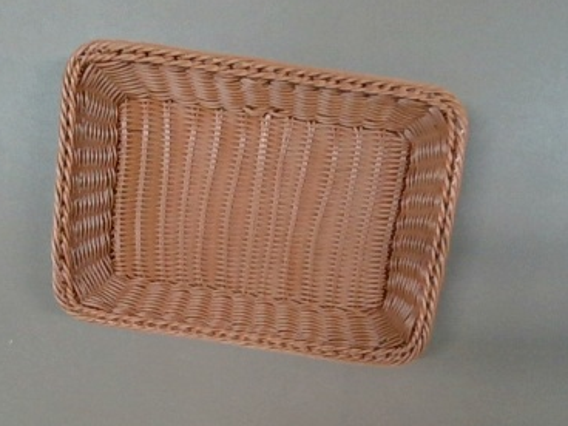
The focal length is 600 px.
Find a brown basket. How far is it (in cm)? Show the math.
Pixel: (255, 204)
Edges: (58, 173), (450, 232)
Size in pixels = sqrt((450 - 58)^2 + (232 - 173)^2) = 396 px
True size: about 34.2 cm
Distance = focal length * true size / size in pixels = 600 * 34.2 / 396 = 51.8 cm
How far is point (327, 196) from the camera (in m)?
0.566
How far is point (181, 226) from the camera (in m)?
0.579
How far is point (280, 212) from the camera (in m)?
0.571
